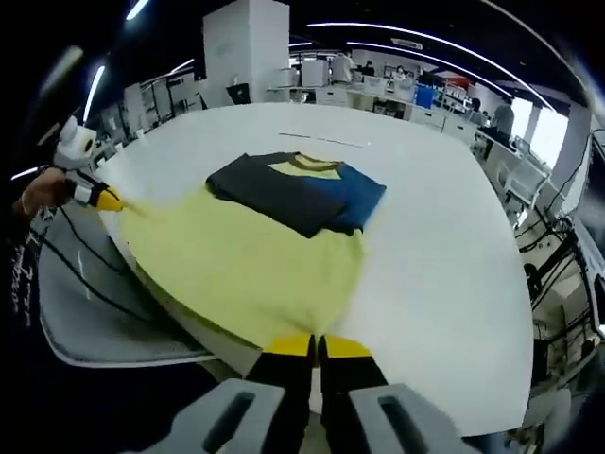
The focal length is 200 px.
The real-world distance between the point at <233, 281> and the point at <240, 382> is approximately 16 centimeters.
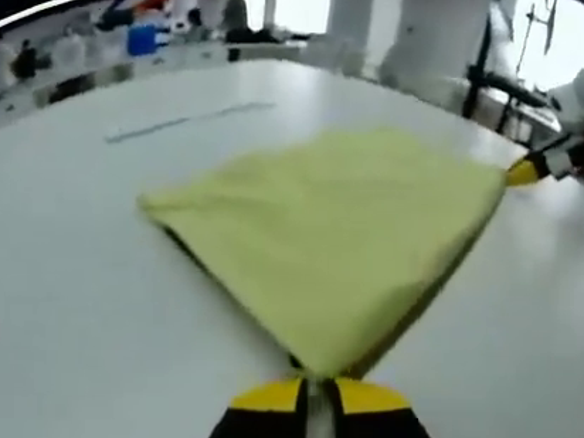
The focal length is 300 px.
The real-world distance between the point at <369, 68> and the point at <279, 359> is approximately 450 centimeters.
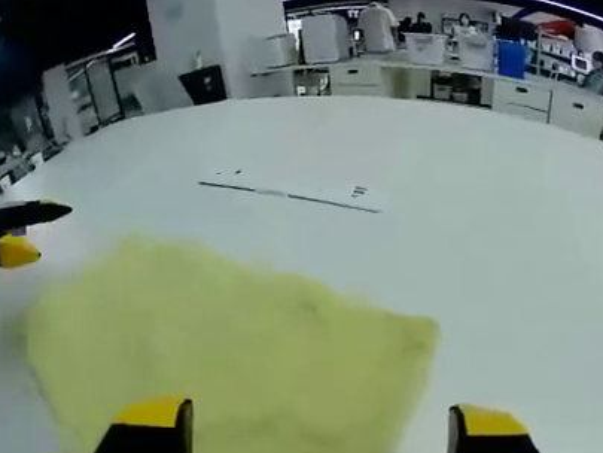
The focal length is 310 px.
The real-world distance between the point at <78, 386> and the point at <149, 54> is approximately 365 centimeters.
